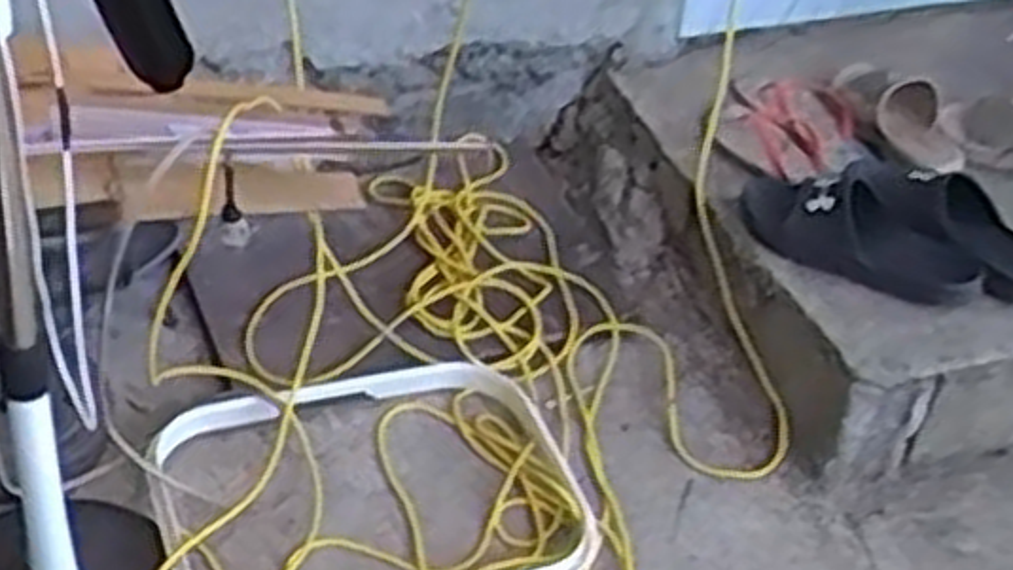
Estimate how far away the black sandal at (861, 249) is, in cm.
156.0
